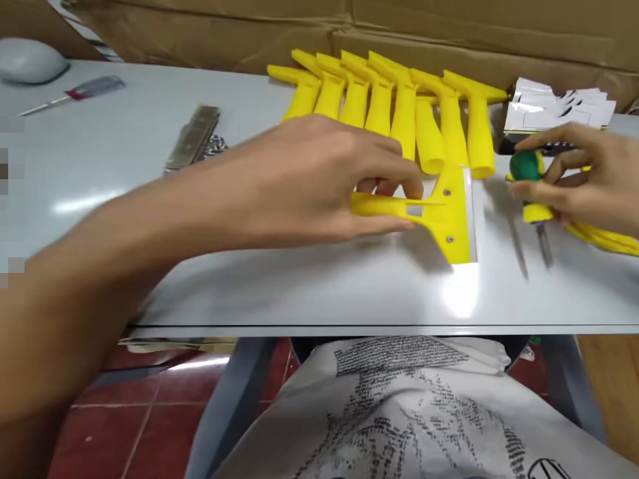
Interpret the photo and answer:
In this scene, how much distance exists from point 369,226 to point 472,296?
0.136m

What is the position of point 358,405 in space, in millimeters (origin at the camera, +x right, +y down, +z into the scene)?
(44, 272, 289)

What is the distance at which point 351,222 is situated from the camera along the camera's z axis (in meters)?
0.140

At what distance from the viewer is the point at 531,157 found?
16.8 centimetres

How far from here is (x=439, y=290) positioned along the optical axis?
0.192 m

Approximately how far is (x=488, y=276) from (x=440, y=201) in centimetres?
10.8

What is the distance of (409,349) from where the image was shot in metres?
0.341

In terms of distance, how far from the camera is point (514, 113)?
20.8 centimetres

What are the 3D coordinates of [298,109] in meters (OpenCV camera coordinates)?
(-0.017, -0.187, 0.298)

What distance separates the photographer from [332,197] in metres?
0.124

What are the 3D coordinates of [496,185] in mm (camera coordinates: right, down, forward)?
(185, -82, 216)

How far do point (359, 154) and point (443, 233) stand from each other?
0.098m

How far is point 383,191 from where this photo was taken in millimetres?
176

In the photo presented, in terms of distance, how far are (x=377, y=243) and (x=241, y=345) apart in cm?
30.8

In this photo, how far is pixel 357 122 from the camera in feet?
0.884

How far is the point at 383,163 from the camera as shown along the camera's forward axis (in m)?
0.122
